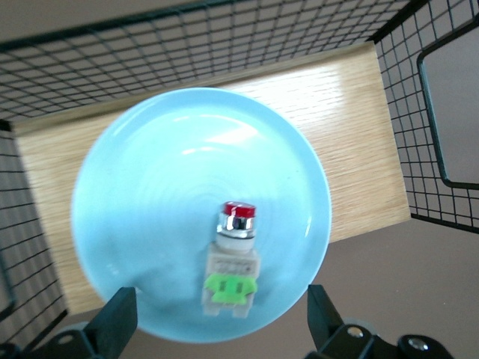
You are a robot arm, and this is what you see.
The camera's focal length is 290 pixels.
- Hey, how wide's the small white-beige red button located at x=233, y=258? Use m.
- 0.036 m
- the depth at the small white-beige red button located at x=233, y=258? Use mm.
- 199 mm
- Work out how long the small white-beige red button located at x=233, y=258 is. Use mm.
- 76 mm
